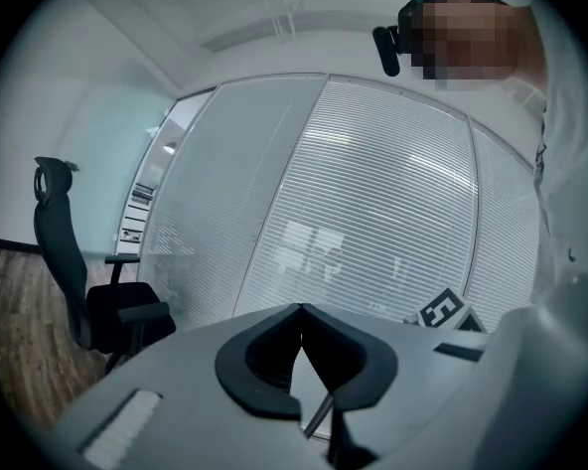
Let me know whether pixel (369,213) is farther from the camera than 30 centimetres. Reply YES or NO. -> YES
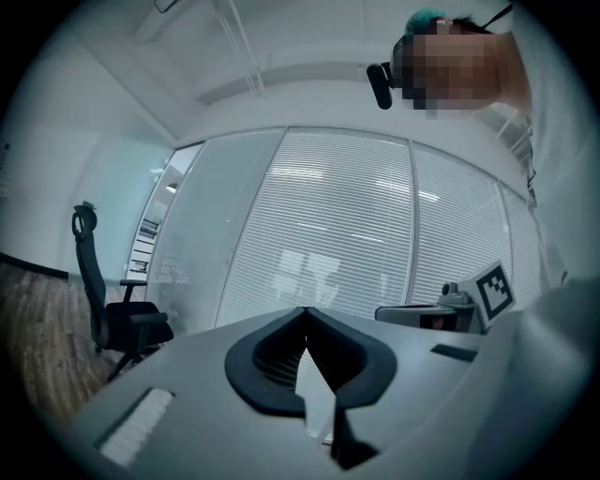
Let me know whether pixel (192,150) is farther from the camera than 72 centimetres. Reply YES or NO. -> YES
